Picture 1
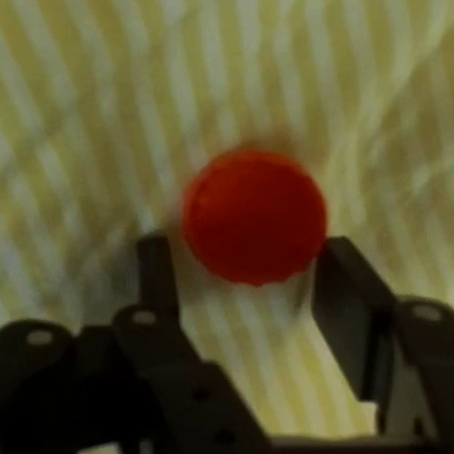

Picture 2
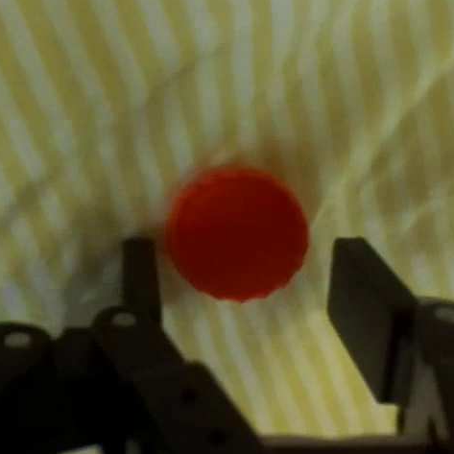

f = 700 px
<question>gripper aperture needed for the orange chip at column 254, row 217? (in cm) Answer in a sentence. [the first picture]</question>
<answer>It's about 3.5 centimeters across.</answer>
